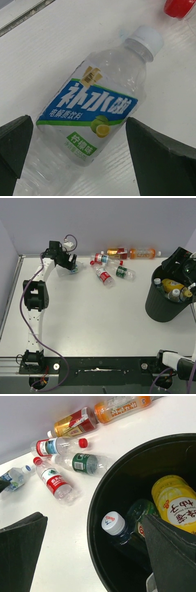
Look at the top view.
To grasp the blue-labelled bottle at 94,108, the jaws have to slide right.
